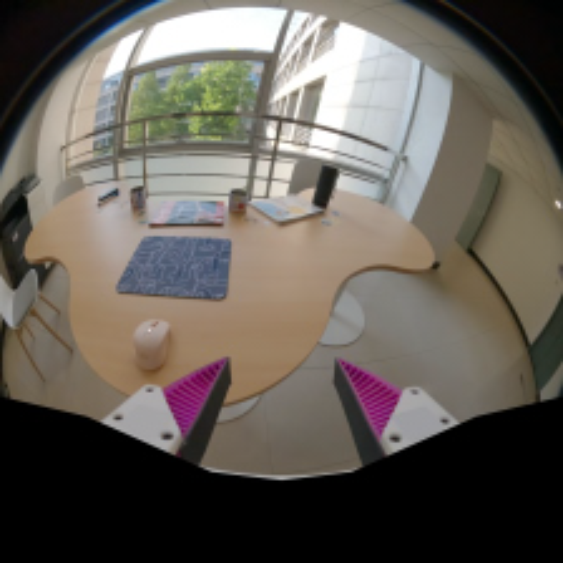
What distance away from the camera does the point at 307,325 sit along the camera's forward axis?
0.491 m

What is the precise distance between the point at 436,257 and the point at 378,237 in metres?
2.068

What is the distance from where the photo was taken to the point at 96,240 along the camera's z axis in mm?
561

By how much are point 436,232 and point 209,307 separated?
2.577 meters

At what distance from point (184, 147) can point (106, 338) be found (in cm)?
208.3

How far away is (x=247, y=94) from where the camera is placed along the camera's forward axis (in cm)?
148.3

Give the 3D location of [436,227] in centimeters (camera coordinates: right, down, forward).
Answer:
(175.7, -60.7, 199.6)

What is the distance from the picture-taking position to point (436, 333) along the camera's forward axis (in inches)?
61.72

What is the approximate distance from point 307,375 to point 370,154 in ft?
7.513

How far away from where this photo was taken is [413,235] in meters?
1.073

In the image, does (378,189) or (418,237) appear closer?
(418,237)

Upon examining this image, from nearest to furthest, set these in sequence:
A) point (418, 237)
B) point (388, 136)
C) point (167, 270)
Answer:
1. point (167, 270)
2. point (418, 237)
3. point (388, 136)

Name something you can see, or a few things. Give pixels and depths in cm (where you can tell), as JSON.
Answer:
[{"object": "small pale pink mouse", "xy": [152, 340], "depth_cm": 33.9}, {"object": "wooden table", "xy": [302, 265], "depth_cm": 65.1}, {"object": "chair", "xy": [18, 300]}, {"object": "small dark cup", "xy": [240, 199], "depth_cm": 77.1}, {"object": "dark blue-grey mouse mat", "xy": [177, 267], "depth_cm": 54.1}, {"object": "laptop", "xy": [189, 214], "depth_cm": 74.8}]

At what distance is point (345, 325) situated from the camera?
1.482 m

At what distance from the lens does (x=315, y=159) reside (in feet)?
6.598

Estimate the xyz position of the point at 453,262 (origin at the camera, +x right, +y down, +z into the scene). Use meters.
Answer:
(2.842, -0.299, 2.792)

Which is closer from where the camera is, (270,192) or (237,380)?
(237,380)

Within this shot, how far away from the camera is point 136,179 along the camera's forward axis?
1805 millimetres
